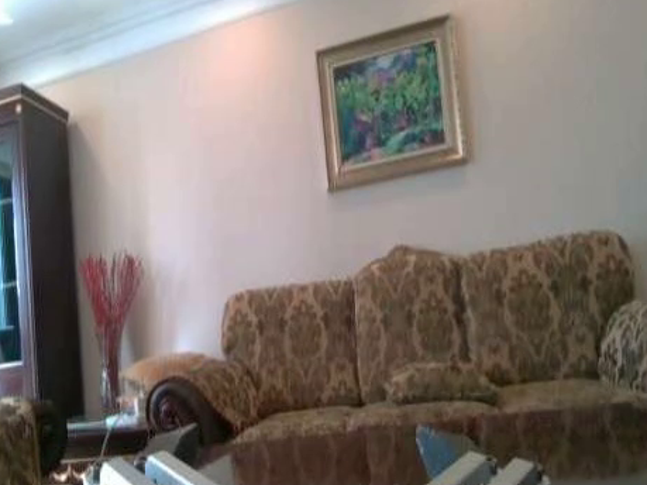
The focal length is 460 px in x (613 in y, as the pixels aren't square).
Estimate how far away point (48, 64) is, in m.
3.29
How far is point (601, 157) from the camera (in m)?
2.41
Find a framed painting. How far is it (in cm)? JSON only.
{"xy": [391, 110], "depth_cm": 268.9}
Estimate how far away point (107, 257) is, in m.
3.12
